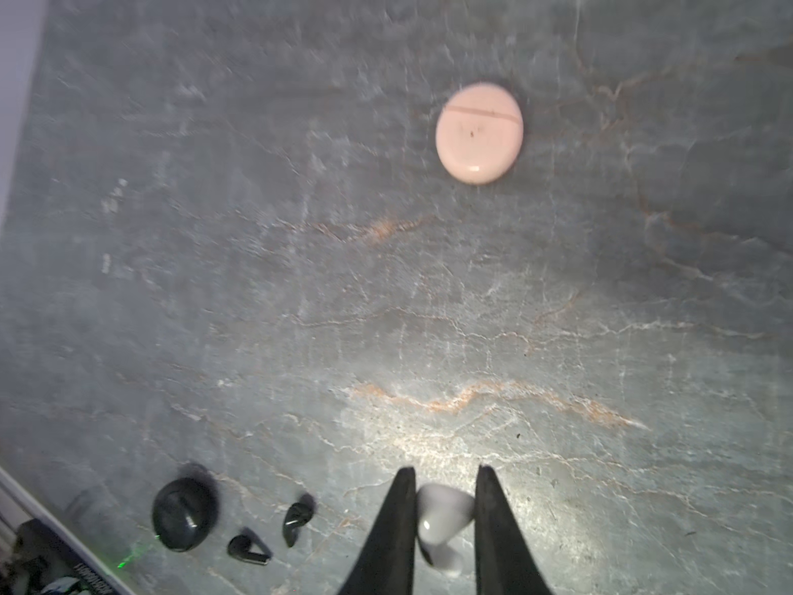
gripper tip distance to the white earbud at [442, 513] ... 1.5 cm
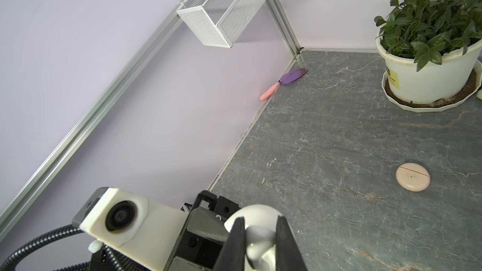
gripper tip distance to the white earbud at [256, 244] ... 1.6 cm
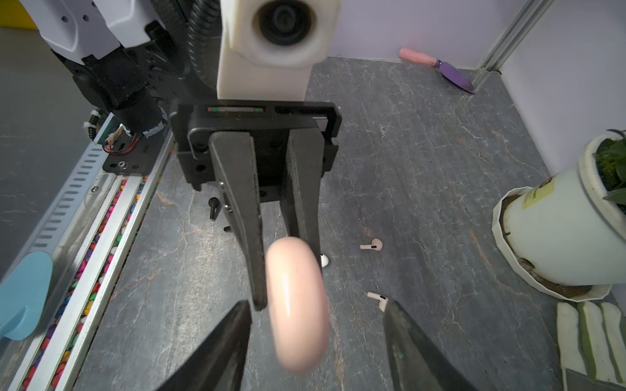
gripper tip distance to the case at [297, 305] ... 1.6 cm
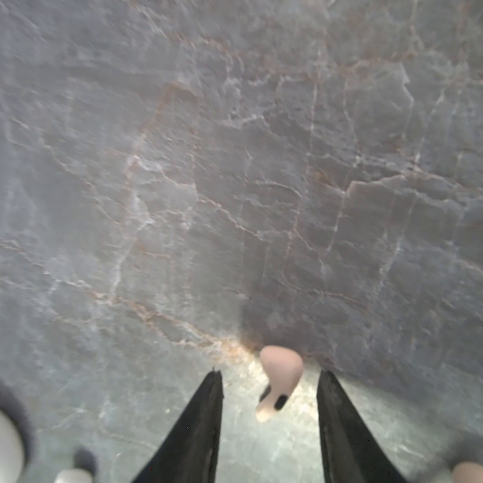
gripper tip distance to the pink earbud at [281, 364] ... 1.1 cm
